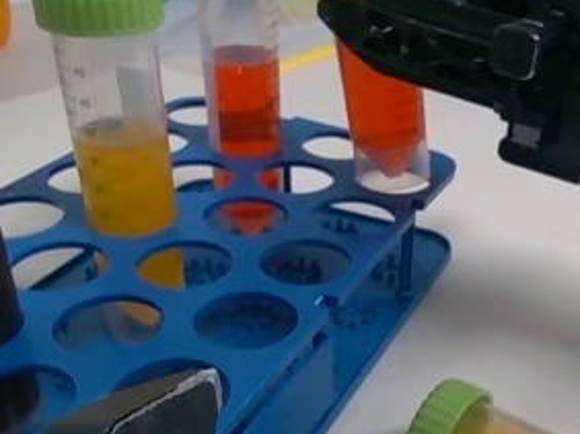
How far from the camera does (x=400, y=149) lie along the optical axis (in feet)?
0.96

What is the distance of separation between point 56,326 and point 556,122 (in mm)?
154

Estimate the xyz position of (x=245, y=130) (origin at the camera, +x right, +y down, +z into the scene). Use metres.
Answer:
(-0.016, -0.032, 0.327)

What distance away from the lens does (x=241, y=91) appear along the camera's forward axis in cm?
32.1

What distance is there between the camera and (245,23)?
12.14 inches

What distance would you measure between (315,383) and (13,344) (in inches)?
3.19

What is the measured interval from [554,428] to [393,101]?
0.12 m

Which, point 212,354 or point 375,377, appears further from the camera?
point 375,377

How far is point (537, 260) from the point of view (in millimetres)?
341

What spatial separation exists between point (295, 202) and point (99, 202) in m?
0.06

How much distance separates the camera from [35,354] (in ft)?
0.73

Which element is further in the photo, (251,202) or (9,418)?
(251,202)

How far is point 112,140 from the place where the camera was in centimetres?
26.2

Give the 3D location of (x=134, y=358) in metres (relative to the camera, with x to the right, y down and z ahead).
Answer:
(-0.040, 0.037, 0.217)

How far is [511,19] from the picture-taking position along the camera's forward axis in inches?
9.37

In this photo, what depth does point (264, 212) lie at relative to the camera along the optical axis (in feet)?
0.96

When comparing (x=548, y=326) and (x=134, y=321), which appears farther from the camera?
(x=548, y=326)

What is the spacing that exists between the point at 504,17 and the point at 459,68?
20 millimetres

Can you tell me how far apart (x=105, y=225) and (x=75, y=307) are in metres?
0.04

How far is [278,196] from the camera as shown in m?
0.30

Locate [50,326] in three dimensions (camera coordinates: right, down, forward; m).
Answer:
(-0.064, 0.030, 0.232)
